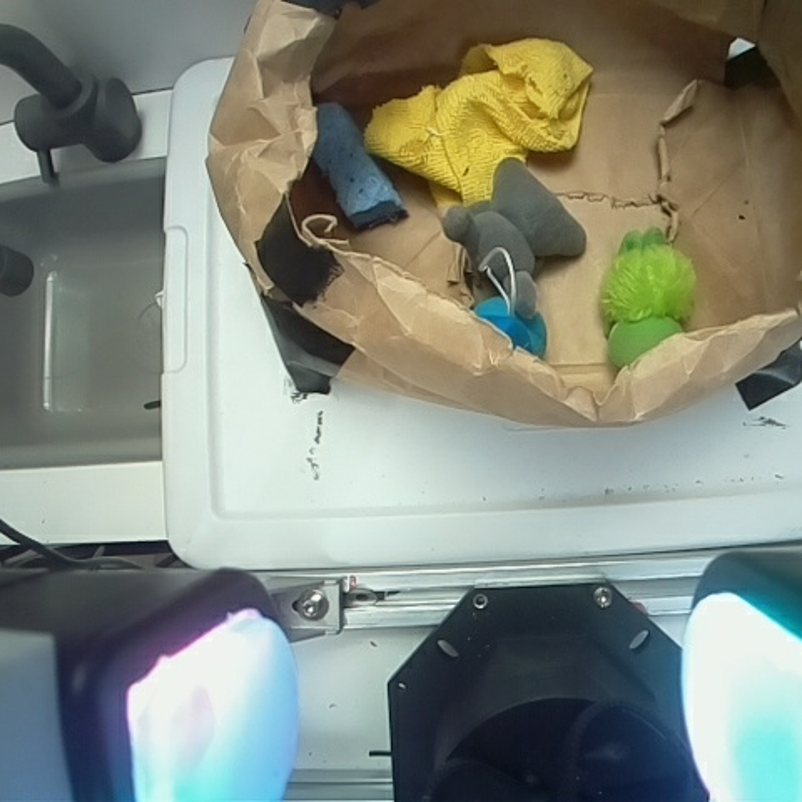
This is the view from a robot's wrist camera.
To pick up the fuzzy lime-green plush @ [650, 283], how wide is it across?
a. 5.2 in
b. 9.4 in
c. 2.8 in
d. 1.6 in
d. 1.6 in

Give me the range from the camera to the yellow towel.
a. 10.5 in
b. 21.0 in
a. 10.5 in

